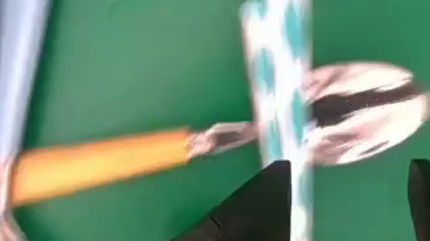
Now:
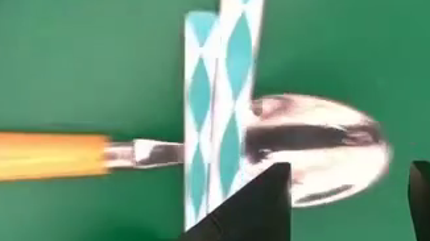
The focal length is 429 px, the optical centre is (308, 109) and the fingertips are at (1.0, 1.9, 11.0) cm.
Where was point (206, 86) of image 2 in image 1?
[266, 67]
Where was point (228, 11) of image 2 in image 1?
out of view
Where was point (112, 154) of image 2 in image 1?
[195, 142]
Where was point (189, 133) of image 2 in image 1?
[257, 111]
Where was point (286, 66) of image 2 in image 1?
[334, 33]
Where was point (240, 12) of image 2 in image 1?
out of view
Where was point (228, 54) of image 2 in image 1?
[281, 35]
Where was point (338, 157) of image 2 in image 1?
[385, 113]
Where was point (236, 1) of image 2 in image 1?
out of view
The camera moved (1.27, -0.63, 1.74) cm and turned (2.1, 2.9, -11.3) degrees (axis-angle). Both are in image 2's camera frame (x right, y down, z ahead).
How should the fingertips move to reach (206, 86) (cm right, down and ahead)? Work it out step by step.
In image 1: (266, 67)
Lens distortion: small
Corrected for the turn = (266, 67) rotated by (-2.1, -2.9, 11.3) degrees = (252, 73)
Parallax in x = 252 − 206 = 46 px
Pixels from centre = 252 − 308 = -56 px
Depth = (focal length × move right − pixels from centre × move ahead) / parallax = (429 × 1.27 − (-56) × 1.74) / 46 = (544.83 − (-97.44)) / 46 = 642.27 / 46 = 14.0 cm
Right of the camera = (x − centre x) × depth / focal length = (206 − 308) × 14.0 / 429 = -3.3 cm
Down from the camera = (y − centre y) × depth / focal length = (86 − 109) × 14.0 / 429 = -0.8 cm
Offset = (right, down, depth) − fingertips = (-3.3, -0.8, 14.0) − (1.0, 1.9, 11.0) = (-4.3, -2.7, 3.0) cm
Would the fingertips close on that exact spot? no
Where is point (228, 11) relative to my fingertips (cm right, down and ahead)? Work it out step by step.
In image 1: out of view, so can't triangulate
Estimated depth ≈ 14.6 cm
Right of the camera = (x − centre x) × depth / focal length = (228 − 308) × 14.6 / 429 = -2.7 cm
Down from the camera = (y − centre y) × depth / focal length = (11 − 109) × 14.6 / 429 = -3.3 cm
Offset = (right, down, depth) − fingertips = (-2.7, -3.3, 14.6) − (1.0, 1.9, 11.0) = (-3.7, -5.2, 3.6) cm
Would the fingertips close on that exact spot? no
